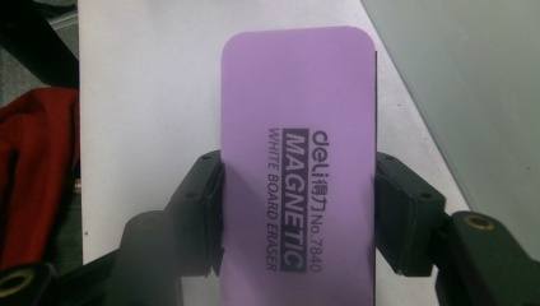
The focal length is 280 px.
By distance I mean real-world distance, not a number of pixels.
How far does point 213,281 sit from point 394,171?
0.331 feet

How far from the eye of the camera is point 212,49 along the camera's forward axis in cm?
17.4

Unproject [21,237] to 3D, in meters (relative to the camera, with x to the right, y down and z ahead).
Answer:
(-0.188, 0.064, 0.208)

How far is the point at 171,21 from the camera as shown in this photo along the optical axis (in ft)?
0.61

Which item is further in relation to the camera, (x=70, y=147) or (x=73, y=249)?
(x=70, y=147)

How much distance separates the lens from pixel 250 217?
0.09 m

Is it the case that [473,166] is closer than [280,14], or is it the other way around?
[473,166]

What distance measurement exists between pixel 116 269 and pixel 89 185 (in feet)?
0.41

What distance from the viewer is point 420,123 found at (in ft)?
0.48

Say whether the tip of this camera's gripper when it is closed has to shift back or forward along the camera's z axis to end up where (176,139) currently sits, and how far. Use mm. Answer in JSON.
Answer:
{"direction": "forward", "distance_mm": 45}

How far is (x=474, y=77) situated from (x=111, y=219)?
0.19 meters

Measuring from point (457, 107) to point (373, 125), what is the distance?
0.247 ft

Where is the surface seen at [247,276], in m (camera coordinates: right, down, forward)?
(-0.007, 0.038, 0.084)

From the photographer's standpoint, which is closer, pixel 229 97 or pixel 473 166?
pixel 229 97

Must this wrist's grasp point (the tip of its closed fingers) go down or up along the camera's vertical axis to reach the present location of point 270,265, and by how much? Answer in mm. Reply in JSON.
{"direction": "down", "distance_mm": 27}

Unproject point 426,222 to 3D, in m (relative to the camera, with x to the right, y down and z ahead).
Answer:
(0.038, 0.017, 0.067)

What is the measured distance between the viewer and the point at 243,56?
8.7 centimetres

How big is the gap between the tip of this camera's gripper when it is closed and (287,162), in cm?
2.9

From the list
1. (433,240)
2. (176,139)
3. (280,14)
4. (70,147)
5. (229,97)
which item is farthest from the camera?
(70,147)

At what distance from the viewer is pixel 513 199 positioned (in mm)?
112

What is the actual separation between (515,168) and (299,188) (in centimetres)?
9.4

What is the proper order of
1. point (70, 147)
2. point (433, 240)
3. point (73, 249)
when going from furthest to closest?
point (70, 147)
point (73, 249)
point (433, 240)

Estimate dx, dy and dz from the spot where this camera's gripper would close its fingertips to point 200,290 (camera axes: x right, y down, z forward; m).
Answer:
(-0.042, 0.060, 0.021)

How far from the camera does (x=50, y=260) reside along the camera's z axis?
8.29 inches

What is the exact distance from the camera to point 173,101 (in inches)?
6.49

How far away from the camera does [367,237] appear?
0.08 m

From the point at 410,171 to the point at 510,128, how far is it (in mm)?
64
